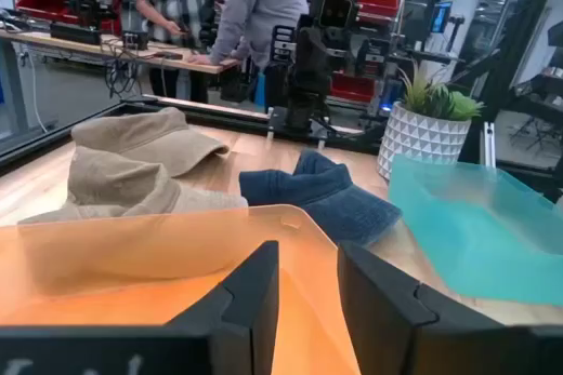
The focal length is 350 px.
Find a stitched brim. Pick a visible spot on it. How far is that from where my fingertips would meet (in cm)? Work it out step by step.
Where the fingertips would meet: at (310, 259), depth ≈ 11.0 cm
Stitched brim: at (184, 146), depth ≈ 52.9 cm
Forward = object depth - fingertip depth = 52.9 - 11.0 = 41.9 cm
Right of the fingertips ≈ -15.1 cm
Down from the fingertips ≈ -9.7 cm
Straight-line distance = √(forward² + right² + down²) = √(41.9² + (-15.1)² + (-9.7)²) = 45.6 cm
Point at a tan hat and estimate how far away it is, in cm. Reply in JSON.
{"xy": [119, 187], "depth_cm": 37.8}
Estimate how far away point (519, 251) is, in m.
0.337
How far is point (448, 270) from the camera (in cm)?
37.4
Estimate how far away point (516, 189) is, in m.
0.526
